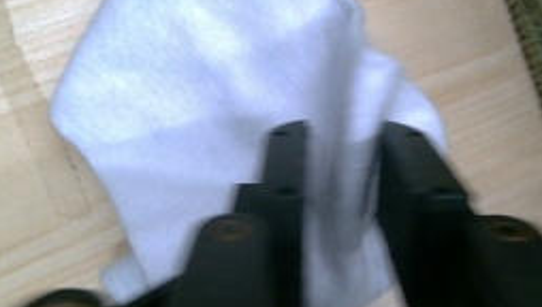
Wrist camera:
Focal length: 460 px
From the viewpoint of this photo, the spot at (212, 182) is 0.12 m away.
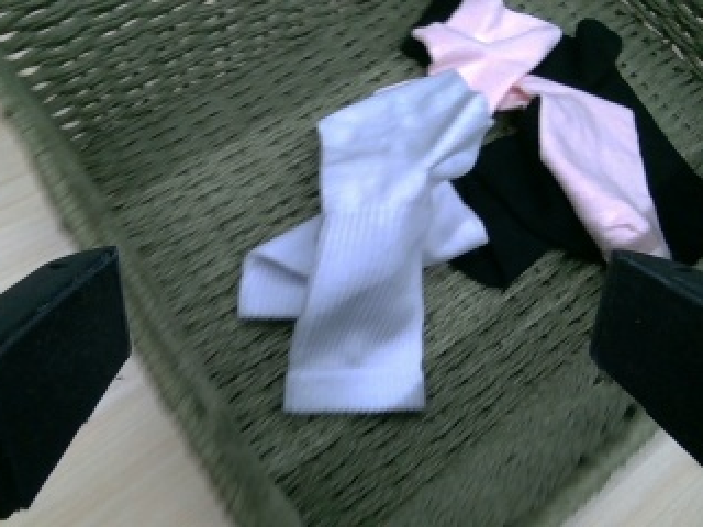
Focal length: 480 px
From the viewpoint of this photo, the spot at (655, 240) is 0.25 m away.
